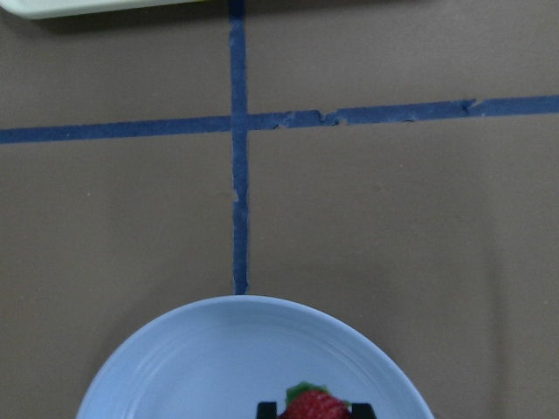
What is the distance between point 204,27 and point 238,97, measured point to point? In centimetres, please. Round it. 5 cm or so.
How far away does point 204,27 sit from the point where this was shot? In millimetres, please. It's roughly 250 mm from the lens.
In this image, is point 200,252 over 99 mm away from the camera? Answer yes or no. yes
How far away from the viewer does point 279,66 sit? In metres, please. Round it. 0.24 m, roughly.
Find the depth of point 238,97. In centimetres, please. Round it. Looks like 24 cm.
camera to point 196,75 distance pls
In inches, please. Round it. Its depth is about 10 in.
